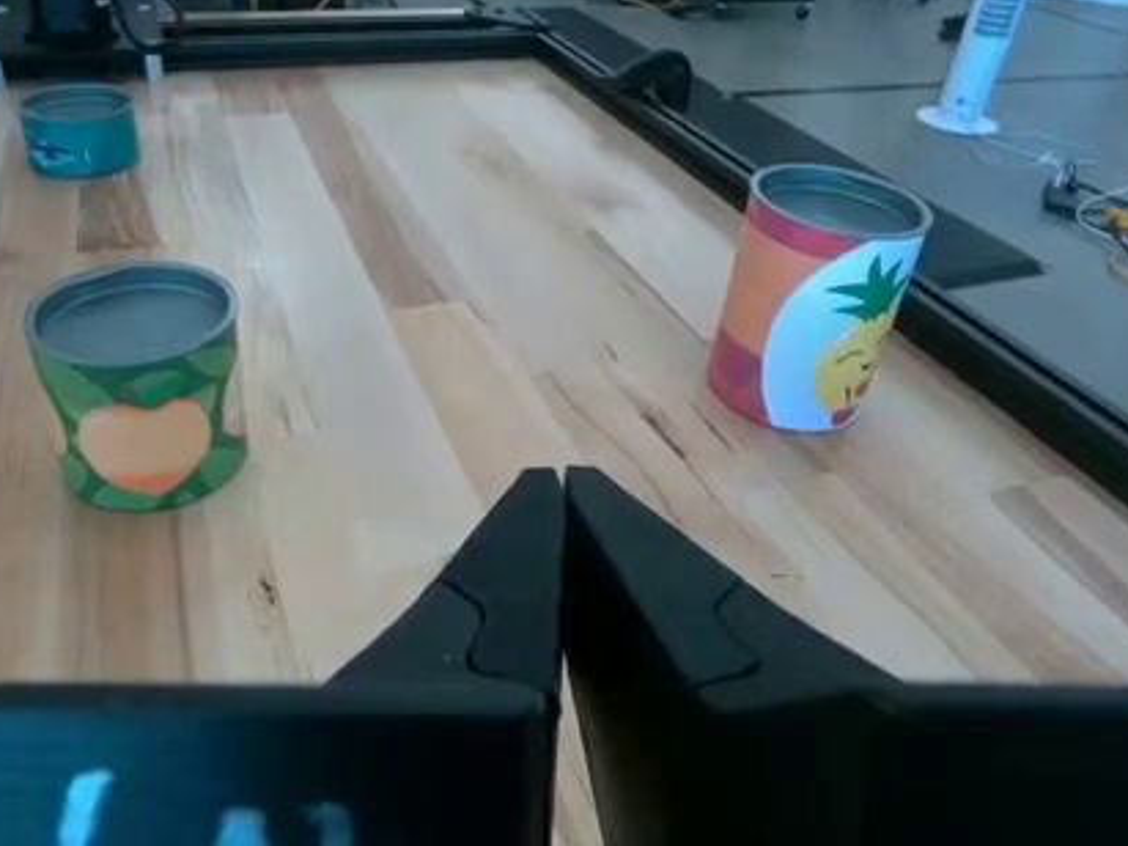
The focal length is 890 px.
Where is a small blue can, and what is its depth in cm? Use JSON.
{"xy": [75, 116], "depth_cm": 51.1}
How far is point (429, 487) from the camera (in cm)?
31.0
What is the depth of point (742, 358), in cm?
35.3
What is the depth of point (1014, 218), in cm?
289.9
